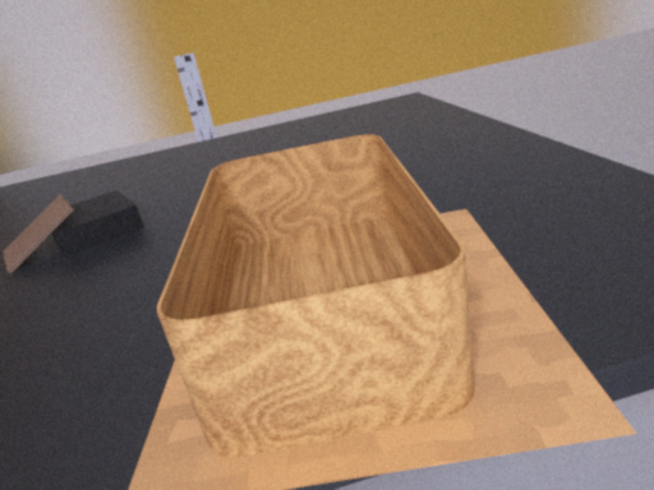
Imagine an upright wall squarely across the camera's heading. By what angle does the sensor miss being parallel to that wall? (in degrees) Approximately 25 degrees.
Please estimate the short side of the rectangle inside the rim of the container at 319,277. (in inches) Approximately 6.6 inches.
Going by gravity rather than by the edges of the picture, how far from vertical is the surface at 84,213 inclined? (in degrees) Approximately 90 degrees.
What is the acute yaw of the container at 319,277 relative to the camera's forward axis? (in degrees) Approximately 0 degrees.
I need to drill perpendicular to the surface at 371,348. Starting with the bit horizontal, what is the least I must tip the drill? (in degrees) Approximately 0 degrees.
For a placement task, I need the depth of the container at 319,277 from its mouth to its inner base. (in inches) Approximately 3.7 inches.
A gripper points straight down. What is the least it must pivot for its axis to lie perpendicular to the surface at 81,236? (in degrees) Approximately 90 degrees.
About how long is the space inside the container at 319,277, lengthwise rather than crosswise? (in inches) Approximately 11.7 inches.
